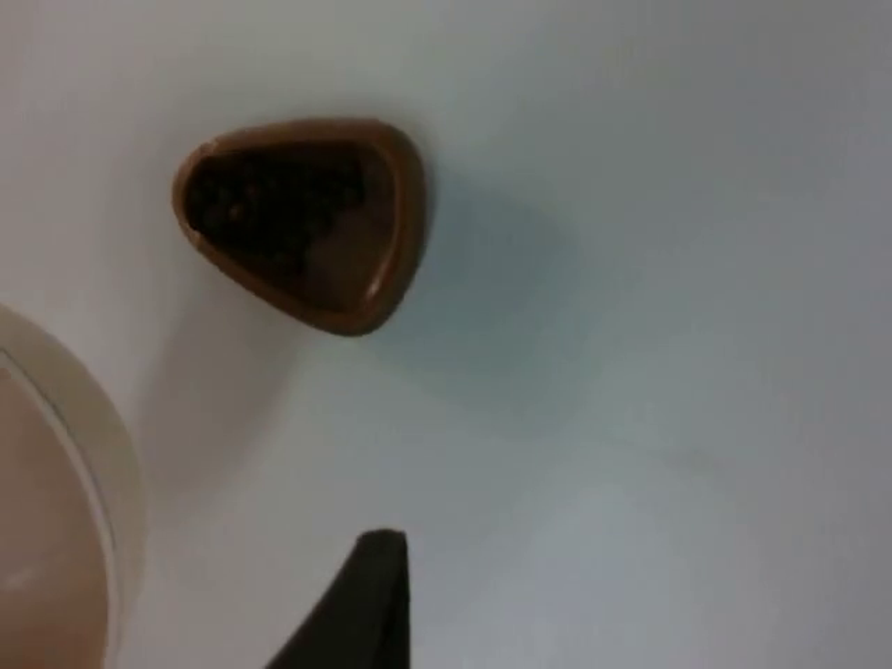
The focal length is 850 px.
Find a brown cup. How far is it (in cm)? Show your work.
Location: (354, 279)
Edge pixels: (181, 227), (424, 227)
Apparent size = 424 − 181 = 243 px
True size ≈ 9.0 cm
Distance from the camera = focal length × true size ÷ apparent size = 850 × 9.0 ÷ 243 = 31.5 cm
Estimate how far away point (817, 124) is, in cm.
29.3
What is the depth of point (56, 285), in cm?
34.9
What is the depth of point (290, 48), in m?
0.33
